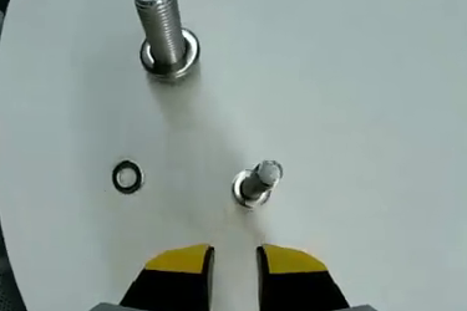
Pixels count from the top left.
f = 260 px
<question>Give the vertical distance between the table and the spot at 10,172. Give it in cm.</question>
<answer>0.0</answer>
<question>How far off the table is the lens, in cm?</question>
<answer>14.5</answer>
